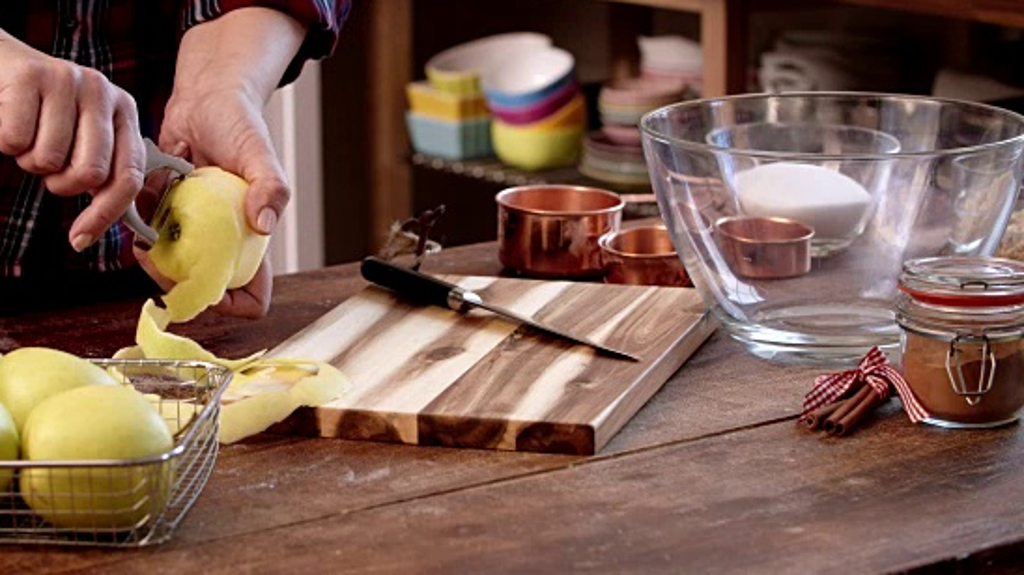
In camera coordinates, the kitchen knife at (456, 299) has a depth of 1.72 m.
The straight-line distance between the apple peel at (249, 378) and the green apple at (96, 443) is 0.23 m.
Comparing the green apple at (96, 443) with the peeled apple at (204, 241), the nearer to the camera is the green apple.
